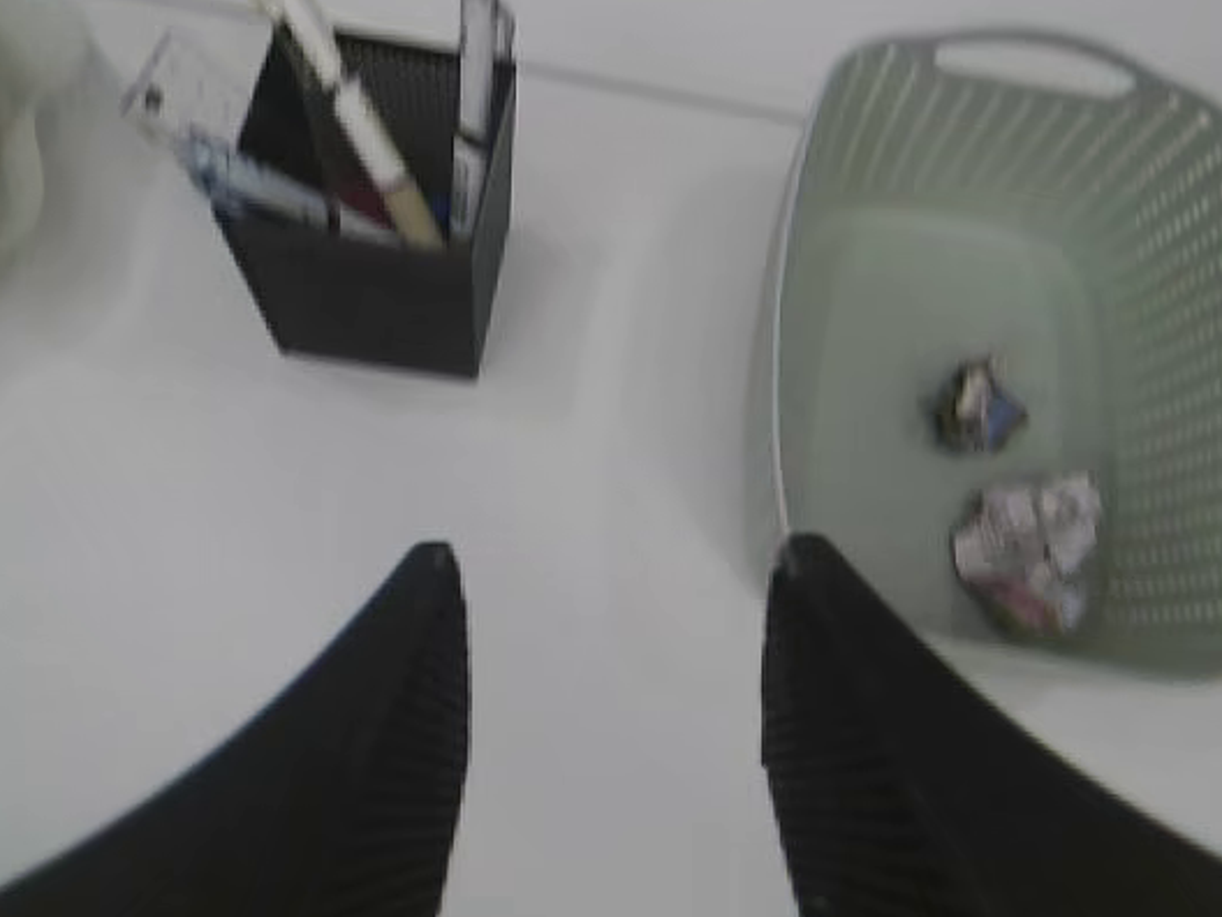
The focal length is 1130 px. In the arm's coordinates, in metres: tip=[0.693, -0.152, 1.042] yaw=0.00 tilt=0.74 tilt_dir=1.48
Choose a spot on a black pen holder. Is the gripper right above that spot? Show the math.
Black pen holder: at (336, 297)
Going straight down, the gripper lands at: (531, 659)
Offset right in the picture ≈ -0.063 m
Offset up in the picture ≈ 0.106 m
Picture right, in the arm's axes = (cos(yaw), sin(yaw)) = (cos(0.00), sin(0.00)) = (1.000, 0.000)
Picture up, in the arm's axes = (-sin(yaw), cos(yaw)) = (0.000, 1.000)
Move = offset right · picture right + offset up · picture up = -0.063 · (1.000, 0.000) + 0.106 · (0.000, 1.000) = (-0.063, 0.106) m
Goal = tip + move = (0.693, -0.152) + (-0.063, 0.106) = (0.630, -0.046) m
Distance to move = √((-0.063)² + 0.106²) = 0.123 m
Lined up (within 0.02 m)? 0.123 ≥ 0.02, so no
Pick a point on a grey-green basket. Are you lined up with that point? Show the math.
Grey-green basket: at (1088, 239)
Going straight down, the gripper lands at: (531, 659)
Offset right in the picture ≈ 0.211 m
Offset up in the picture ≈ 0.153 m
Picture right, in the arm's axes = (cos(yaw), sin(yaw)) = (cos(0.00), sin(0.00)) = (1.000, 0.000)
Picture up, in the arm's axes = (-sin(yaw), cos(yaw)) = (0.000, 1.000)
Move = offset right · picture right + offset up · picture up = 0.211 · (1.000, 0.000) + 0.153 · (0.000, 1.000) = (0.211, 0.153) m
Goal = tip + move = (0.693, -0.152) + (0.211, 0.153) = (0.904, 0.001) m
Distance to move = √(0.211² + 0.153²) = 0.261 m
Lined up (within 0.02 m)? 0.261 ≥ 0.02, so no
